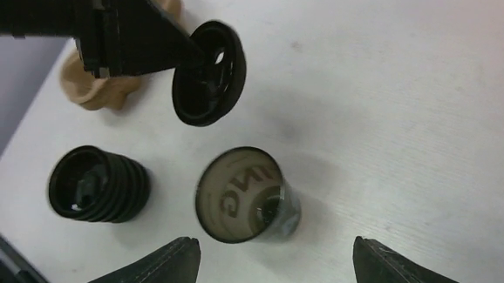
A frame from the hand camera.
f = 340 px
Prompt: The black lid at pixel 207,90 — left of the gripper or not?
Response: yes

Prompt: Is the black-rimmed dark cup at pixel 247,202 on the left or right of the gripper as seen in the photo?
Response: left

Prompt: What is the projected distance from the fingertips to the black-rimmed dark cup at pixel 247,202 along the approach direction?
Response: approx. 15.1cm

